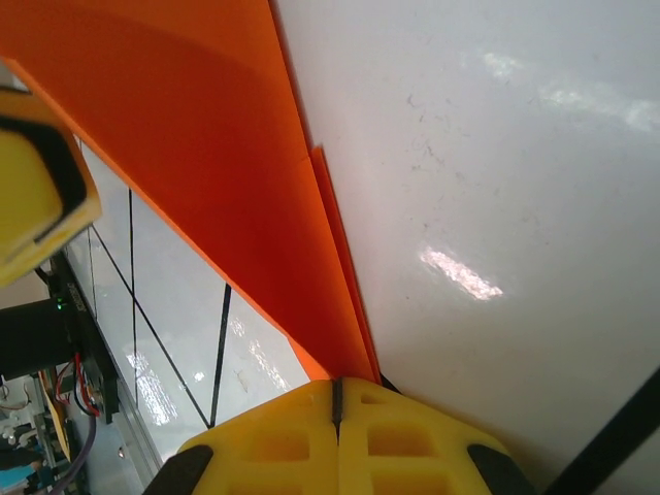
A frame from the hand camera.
### How far is point column 515, row 35 from me, looking through this camera, in mm?
54 millimeters.

### Camera-to-point column 274, row 96 range, in mm?
Looks like 85 millimeters.

### Depth to point column 437, row 323, please. Use mm.
Somewhere near 74 millimeters.

### Depth of point column 338, row 344 from the viewer, in mm?
About 87 millimeters.

### am i right that point column 165, row 359 is further from camera than point column 105, row 279
no

### distance from camera to point column 72, row 243, in mm?
It's about 367 millimeters away.

### How far does point column 338, row 344 sit from point column 165, row 359, in mm?
Somewhere around 154 millimeters.

